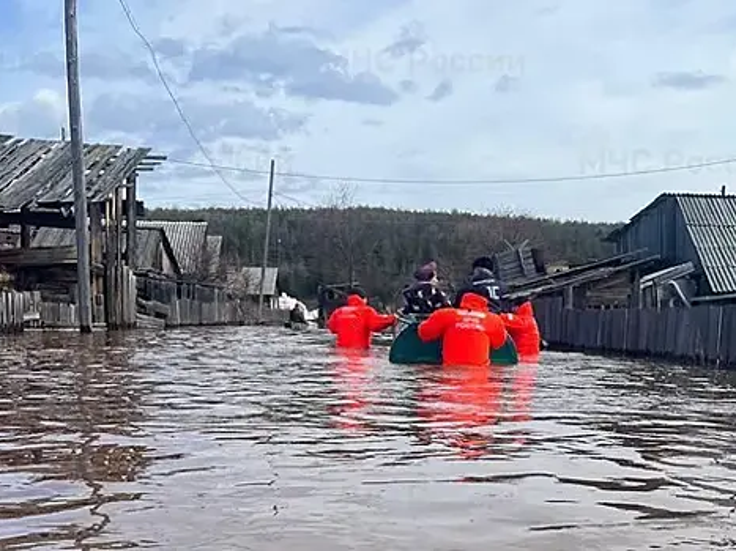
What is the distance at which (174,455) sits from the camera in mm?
5902

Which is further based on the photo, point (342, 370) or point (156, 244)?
point (156, 244)

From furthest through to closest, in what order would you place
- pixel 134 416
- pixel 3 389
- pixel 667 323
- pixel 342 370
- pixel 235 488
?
1. pixel 667 323
2. pixel 342 370
3. pixel 3 389
4. pixel 134 416
5. pixel 235 488

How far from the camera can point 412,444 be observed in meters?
6.59

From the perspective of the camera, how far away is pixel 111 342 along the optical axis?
2196 centimetres

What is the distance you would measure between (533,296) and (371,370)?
22.3 m

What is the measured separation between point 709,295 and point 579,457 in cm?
2431

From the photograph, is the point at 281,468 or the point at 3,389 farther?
the point at 3,389

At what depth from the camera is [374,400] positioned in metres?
9.66

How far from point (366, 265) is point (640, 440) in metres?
69.8

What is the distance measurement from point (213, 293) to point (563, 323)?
96.4 feet

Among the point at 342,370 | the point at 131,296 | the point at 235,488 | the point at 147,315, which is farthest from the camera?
the point at 147,315

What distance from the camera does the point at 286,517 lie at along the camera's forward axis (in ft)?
14.1

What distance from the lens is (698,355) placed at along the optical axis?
20.1 meters

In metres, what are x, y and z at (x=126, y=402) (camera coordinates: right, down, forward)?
(-1.85, 0.97, 8.90)

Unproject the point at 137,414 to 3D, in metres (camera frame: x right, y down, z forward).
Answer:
(-1.56, 0.95, 7.89)

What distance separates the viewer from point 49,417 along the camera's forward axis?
761cm

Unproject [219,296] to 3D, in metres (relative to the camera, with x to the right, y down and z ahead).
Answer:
(-7.48, 1.08, 58.58)

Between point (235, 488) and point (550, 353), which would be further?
point (550, 353)

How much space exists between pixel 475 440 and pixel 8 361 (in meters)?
8.96

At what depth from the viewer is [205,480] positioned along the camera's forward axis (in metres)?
5.12

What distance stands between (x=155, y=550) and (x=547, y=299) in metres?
32.5

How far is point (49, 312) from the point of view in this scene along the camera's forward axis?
29054 millimetres
